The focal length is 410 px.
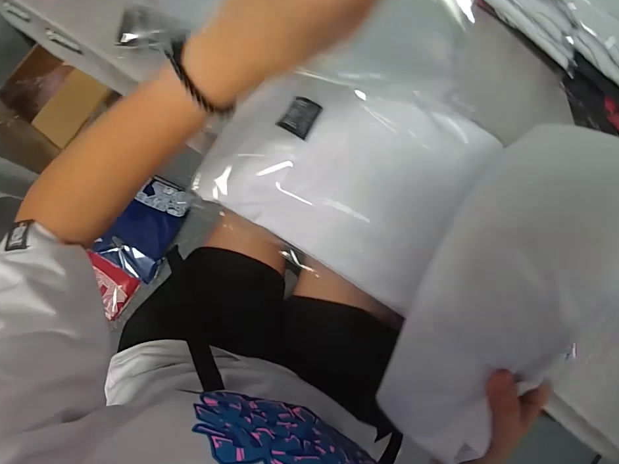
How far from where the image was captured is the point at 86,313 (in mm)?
247

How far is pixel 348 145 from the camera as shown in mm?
374

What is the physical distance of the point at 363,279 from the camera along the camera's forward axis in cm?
38.6

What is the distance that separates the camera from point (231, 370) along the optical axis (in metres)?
0.43

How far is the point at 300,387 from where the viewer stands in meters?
0.45

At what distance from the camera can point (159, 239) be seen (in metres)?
0.96

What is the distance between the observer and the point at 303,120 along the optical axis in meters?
0.37

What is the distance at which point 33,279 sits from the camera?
0.20 metres

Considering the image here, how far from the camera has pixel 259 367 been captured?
1.504 ft
